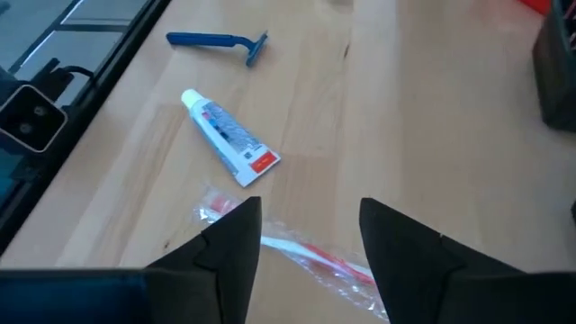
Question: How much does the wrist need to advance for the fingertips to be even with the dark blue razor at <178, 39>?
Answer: About 0.243 meters along the axis.

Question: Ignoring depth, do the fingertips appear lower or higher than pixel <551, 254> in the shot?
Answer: The fingertips are higher in the shot.

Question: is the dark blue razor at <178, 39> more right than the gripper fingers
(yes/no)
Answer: No.

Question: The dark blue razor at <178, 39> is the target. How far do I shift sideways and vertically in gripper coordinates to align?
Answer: It's 0.128 meters left and 0.068 meters up in the gripper's frame.

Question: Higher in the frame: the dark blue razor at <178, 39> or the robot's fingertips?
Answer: In the frame, the dark blue razor at <178, 39> appears higher than the robot's fingertips.

